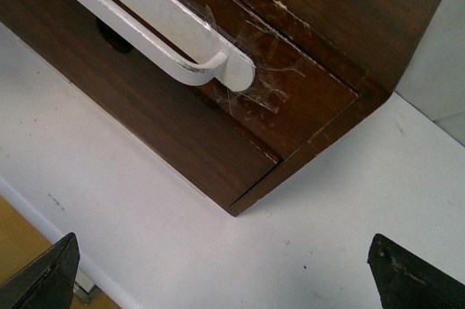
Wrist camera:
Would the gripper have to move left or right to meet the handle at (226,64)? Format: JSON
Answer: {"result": "right"}
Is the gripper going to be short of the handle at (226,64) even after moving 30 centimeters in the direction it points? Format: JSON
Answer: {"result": false}
